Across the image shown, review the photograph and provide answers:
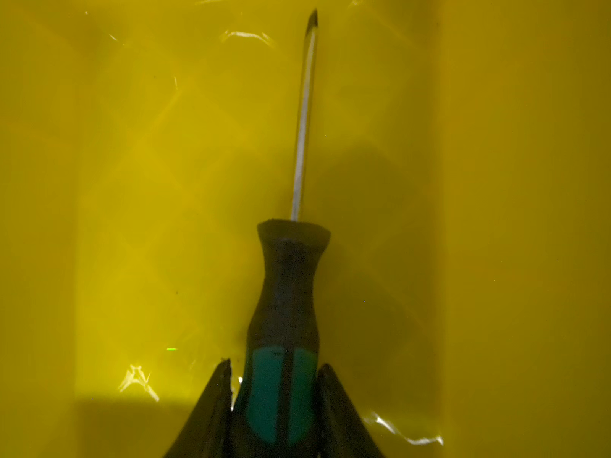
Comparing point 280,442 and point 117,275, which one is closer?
point 280,442

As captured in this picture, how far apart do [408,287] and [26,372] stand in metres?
0.150

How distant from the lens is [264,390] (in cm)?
7.3

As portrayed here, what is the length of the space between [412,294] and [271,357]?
0.060 metres

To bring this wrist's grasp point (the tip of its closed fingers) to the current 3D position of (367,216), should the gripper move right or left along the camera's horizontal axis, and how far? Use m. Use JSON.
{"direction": "right", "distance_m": 0.034}

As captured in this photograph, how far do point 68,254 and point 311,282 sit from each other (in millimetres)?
105

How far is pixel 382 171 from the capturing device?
0.338 ft

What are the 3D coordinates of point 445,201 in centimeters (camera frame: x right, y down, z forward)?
(5.1, -1.0, 10.1)

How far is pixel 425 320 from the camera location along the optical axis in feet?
0.344

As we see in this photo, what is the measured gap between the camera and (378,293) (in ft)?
0.344

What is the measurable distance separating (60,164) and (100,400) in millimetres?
99

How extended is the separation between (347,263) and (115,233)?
0.326 ft

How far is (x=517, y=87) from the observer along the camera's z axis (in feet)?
0.270

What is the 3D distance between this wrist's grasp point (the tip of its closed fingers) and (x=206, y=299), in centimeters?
4.0

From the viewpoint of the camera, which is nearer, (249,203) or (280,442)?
(280,442)

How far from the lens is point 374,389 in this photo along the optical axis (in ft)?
0.350

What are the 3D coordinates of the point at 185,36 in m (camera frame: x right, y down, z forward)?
(-0.051, -0.077, 0.104)

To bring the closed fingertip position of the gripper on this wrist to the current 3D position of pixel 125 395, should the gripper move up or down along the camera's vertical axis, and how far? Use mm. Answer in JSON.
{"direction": "down", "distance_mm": 20}

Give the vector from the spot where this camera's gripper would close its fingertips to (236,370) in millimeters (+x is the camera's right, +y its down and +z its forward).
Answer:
(-19, 6, 12)

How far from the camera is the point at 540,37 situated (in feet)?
0.247

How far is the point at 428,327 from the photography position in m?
0.105

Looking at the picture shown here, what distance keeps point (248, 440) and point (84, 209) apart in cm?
10.9

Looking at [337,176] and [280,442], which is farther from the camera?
[337,176]

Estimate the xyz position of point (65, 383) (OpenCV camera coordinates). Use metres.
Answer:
(-0.106, 0.064, 0.103)

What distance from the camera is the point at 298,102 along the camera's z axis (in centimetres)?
10.3
